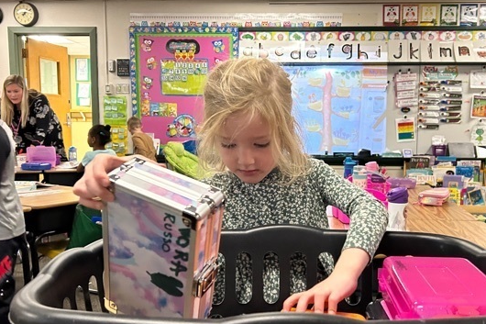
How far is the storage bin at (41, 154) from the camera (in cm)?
421.1
